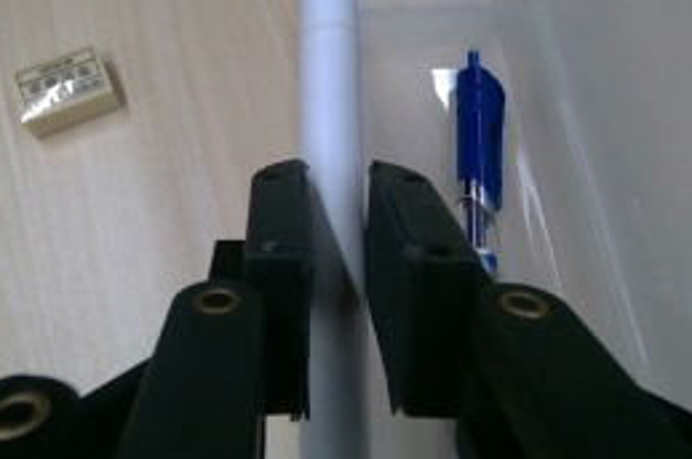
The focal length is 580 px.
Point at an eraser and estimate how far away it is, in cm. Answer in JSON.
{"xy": [62, 92], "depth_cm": 19.7}
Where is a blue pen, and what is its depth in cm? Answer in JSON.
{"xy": [479, 108], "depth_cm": 19.4}
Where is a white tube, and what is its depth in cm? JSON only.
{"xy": [335, 430], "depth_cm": 8.6}
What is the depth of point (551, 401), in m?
0.054
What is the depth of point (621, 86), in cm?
16.6
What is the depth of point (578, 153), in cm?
19.1
